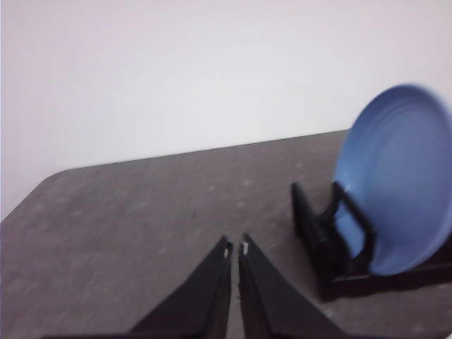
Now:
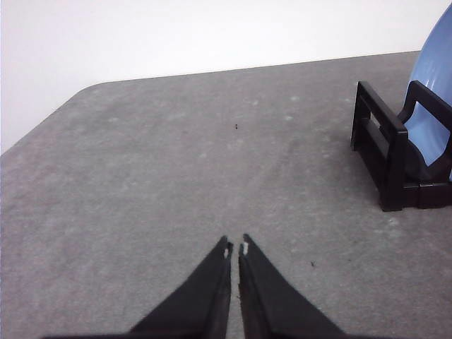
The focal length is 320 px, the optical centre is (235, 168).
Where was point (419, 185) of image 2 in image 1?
[345, 278]
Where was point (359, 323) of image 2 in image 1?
out of view
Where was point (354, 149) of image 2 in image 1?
[297, 236]
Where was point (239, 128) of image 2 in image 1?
[196, 217]
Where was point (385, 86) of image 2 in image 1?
[323, 168]
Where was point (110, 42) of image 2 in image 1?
[73, 134]
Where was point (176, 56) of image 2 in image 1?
[138, 143]
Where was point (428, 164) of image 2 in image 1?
[353, 254]
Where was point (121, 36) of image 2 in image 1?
[84, 128]
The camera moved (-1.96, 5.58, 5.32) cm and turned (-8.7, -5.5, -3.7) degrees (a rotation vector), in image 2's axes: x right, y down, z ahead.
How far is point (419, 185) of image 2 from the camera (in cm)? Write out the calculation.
In image 1: (345, 278)
Lens distortion: small
With the camera's turn undone = (345, 278) rotated by (8.7, 5.5, 3.7) degrees = (369, 237)
Parallax in y = 237 - 185 = 52 px
Pixels from centre = 237 - 168 = 69 px
Depth = (focal length * move down - pixels from centre * move ahead) / parallax = (320 * 5.58 - 69 * 5.32) / 52 = (1785.6 - 367.08) / 52 = 1418.52 / 52 = 27.3 cm
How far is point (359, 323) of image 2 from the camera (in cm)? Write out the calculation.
In image 1: out of view, so can't triangulate
Estimated depth: about 20.7 cm
